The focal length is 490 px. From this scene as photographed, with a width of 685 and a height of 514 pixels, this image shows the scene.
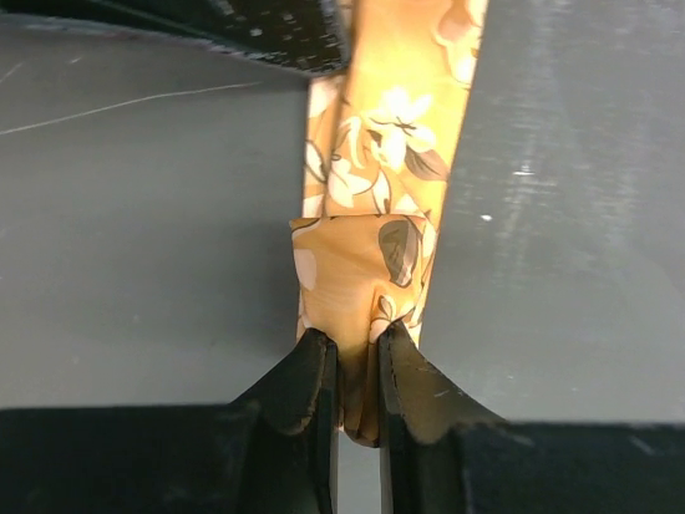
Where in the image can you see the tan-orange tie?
(382,135)

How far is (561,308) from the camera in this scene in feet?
0.487

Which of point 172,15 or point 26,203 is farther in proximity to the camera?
point 26,203

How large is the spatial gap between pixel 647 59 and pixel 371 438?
126mm

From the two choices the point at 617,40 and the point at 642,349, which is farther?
the point at 642,349

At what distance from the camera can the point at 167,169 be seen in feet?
0.489

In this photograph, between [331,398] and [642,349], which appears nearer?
[331,398]

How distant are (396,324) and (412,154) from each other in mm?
48

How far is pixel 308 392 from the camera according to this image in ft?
0.281

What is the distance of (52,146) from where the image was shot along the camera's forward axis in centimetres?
15.1

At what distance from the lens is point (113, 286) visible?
0.528 ft

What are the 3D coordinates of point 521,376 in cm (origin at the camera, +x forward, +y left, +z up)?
(15.5, -5.8, -3.9)

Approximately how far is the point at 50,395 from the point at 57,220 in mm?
64

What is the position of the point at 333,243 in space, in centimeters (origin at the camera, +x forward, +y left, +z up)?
(12.9, 0.2, 0.4)

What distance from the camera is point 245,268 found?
0.154m

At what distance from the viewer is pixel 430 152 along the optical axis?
5.39 inches

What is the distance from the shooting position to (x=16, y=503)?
0.104ft

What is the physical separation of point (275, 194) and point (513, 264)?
0.247 ft
